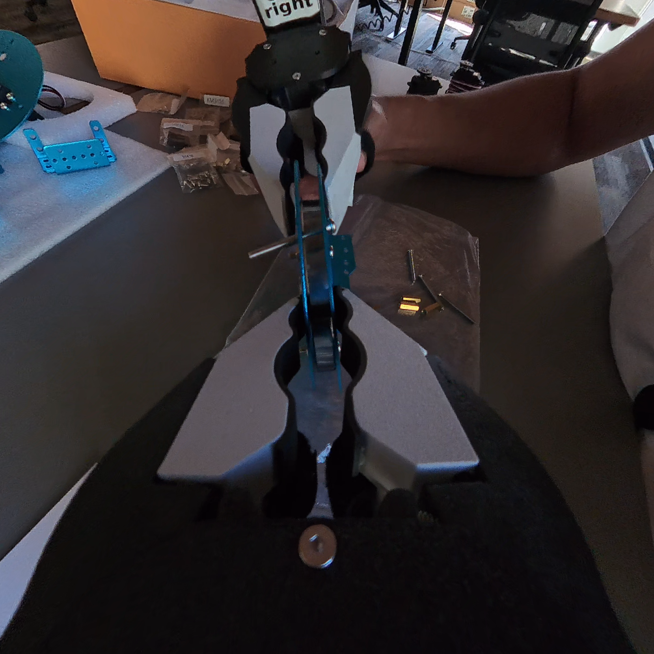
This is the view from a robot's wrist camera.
### Is the camera more than 200 mm away from pixel (168,10)? (yes/no)
Yes.

### What's the distance from my viewpoint to pixel (369,254) (mm)?
Estimated at 285 mm.

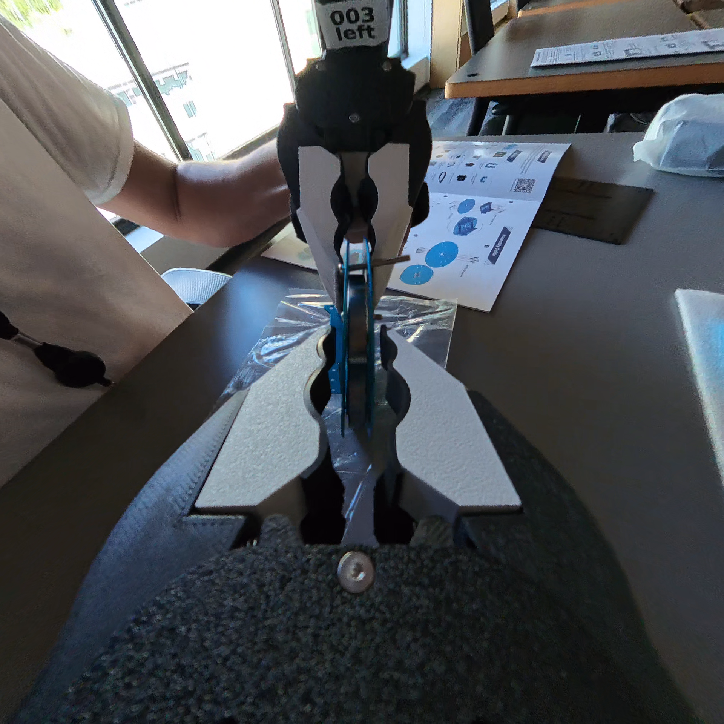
### Is the camera more than 20 mm away from pixel (542,517)? (yes/no)
Yes.

### What's the distance from my viewpoint to pixel (297,254) (mm)?
Estimated at 380 mm.

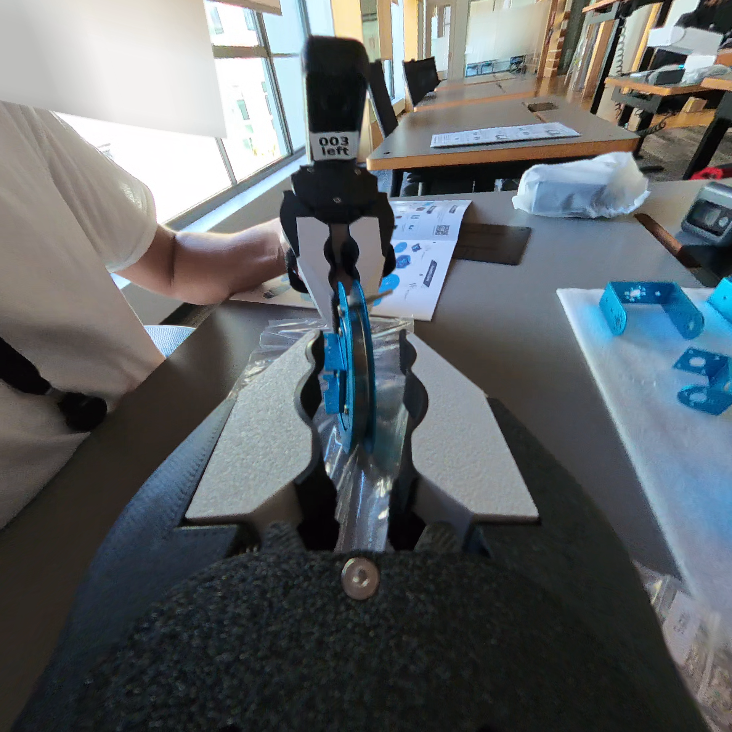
### Is the camera more than 90 mm away from pixel (647,589)? (yes/no)
Yes.

### What's the distance from my viewpoint to pixel (546,312) (mm)?
Estimated at 333 mm.

